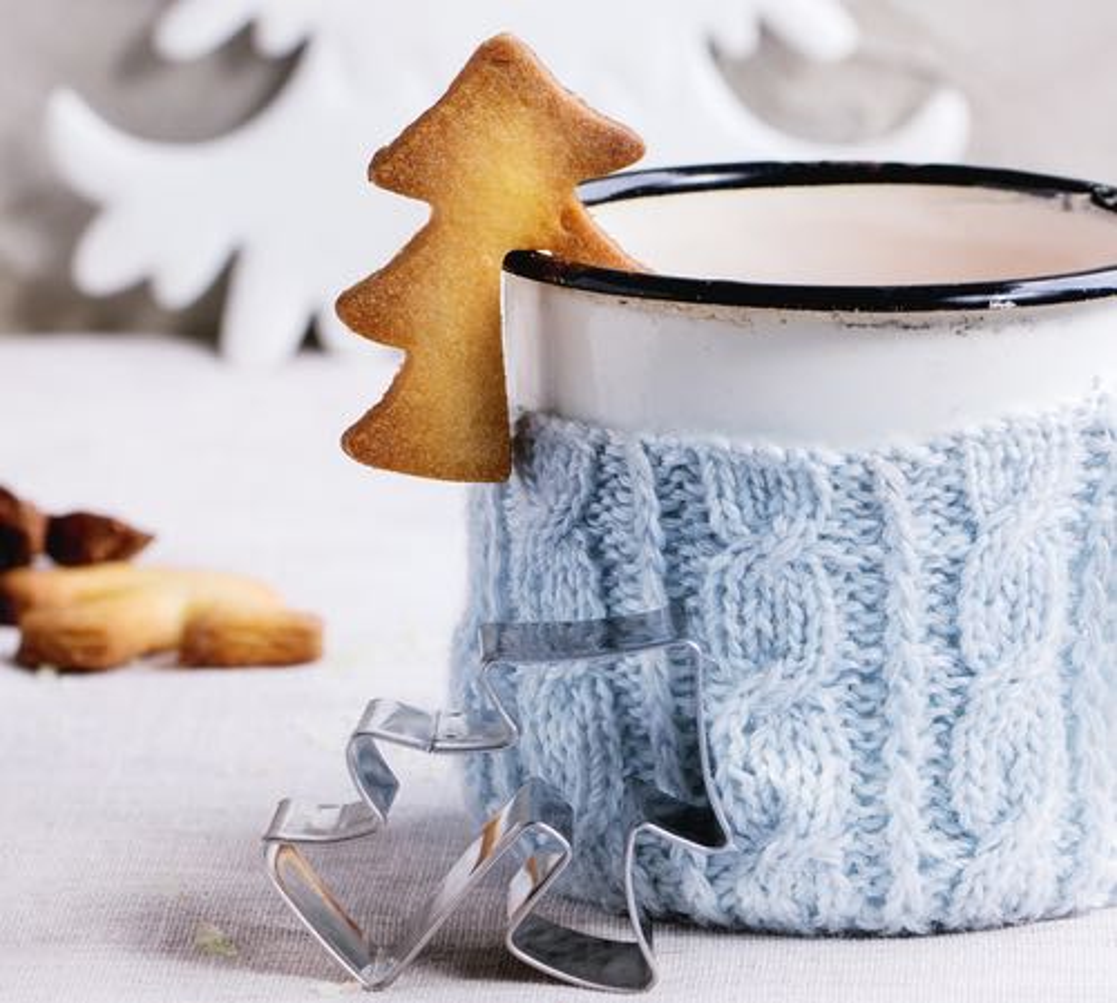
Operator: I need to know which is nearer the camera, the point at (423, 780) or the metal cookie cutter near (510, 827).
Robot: metal cookie cutter near (510, 827)
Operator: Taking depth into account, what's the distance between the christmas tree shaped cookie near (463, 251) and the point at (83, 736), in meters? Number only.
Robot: 0.135
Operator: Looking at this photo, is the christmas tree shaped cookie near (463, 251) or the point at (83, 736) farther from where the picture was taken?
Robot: point at (83, 736)
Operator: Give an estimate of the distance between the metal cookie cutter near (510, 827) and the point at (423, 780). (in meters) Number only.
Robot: 0.078
